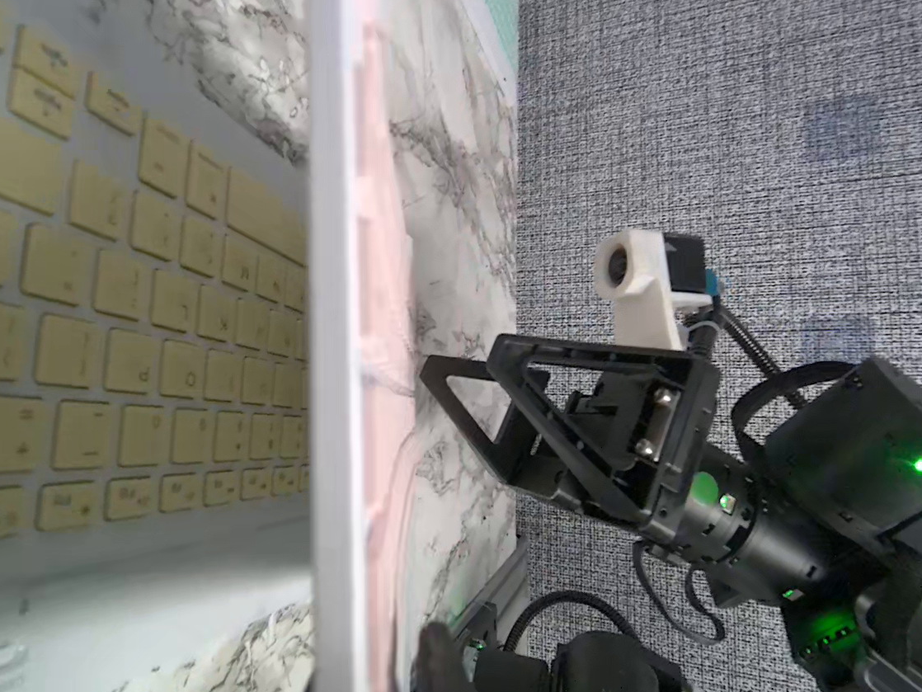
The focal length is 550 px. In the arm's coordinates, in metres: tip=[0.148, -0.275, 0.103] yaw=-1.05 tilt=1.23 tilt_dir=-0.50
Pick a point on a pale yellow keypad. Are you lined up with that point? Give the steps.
Pale yellow keypad: pixel (50, 314)
Spot straight below the gripper: (33, 578)
Offset right in the picture ≈ 0.002 m
Offset up in the picture ≈ 0.058 m
Picture right, in the arm's axes = (cos(yaw), sin(yaw)) = (cos(-1.05), sin(-1.05)) = (0.498, -0.867)
Picture up, in the arm's axes = (-sin(yaw), cos(yaw)) = (0.867, 0.498)
Move = offset right × picture right + offset up × picture up = 0.002 × (0.498, -0.867) + 0.058 × (0.867, 0.498) = (0.051, 0.027) m
Target = tip + move = (0.148, -0.275) + (0.051, 0.027) = (0.199, -0.248) m
Distance to move = √(0.051² + 0.027²) = 0.058 m
Lined up (within 0.02 m)? 0.058 ≥ 0.02, so no
